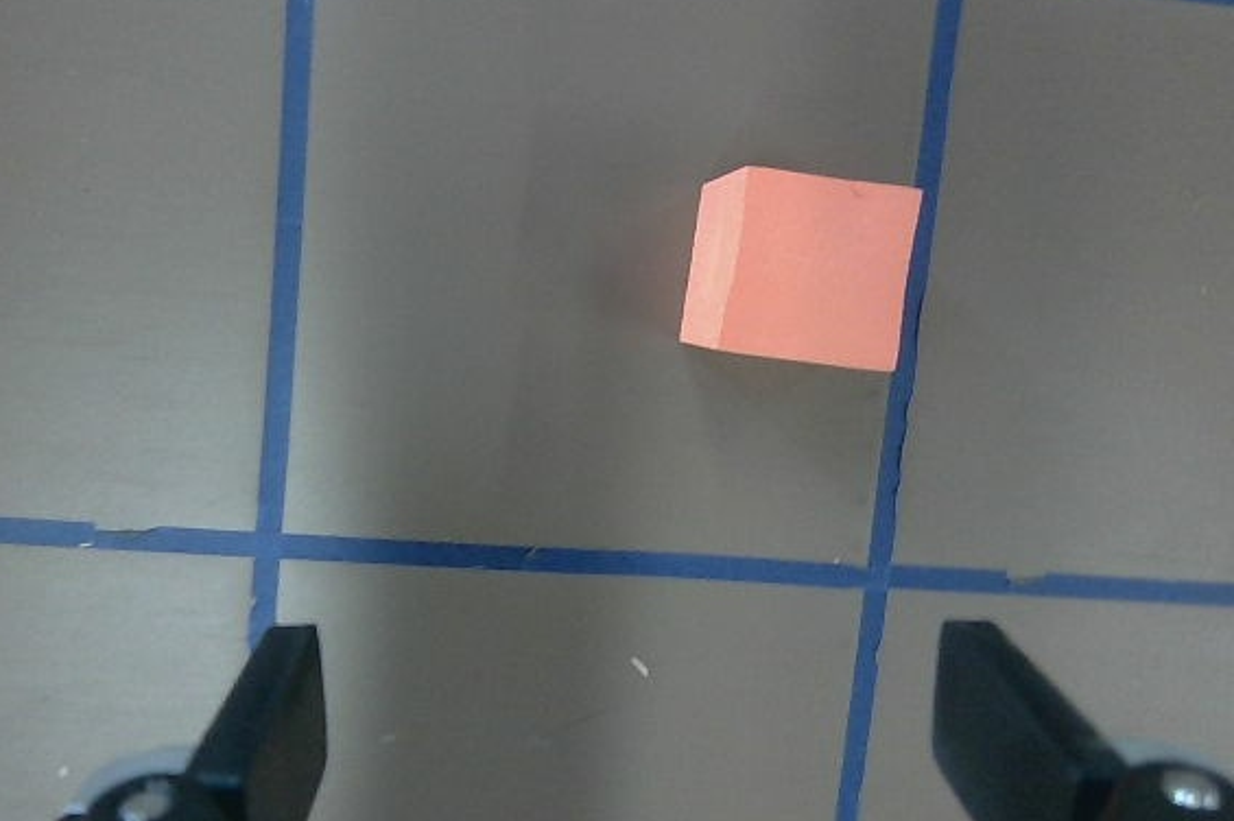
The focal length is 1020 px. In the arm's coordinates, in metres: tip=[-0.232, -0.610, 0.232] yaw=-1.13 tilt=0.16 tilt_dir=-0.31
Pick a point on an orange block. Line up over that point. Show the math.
Orange block: at (800, 263)
Where the gripper would land: (530, 449)
Gap right in the image ≈ 0.085 m
Gap up in the image ≈ 0.067 m
Image right, in the arm's axes = (cos(yaw), sin(yaw)) = (cos(-1.13), sin(-1.13)) = (0.427, -0.904)
Image up, in the arm's axes = (-sin(yaw), cos(yaw)) = (0.904, 0.427)
Move = gap right · image right + gap up · image up = 0.085 · (0.427, -0.904) + 0.067 · (0.904, 0.427) = (0.097, -0.048) m
New position = tip + move = (-0.232, -0.610) + (0.097, -0.048) = (-0.135, -0.658) m
Distance to move = √(0.097² + (-0.048)²) = 0.108 m
Lined up already (within 0.02 m)? 0.108 ≥ 0.02, so no
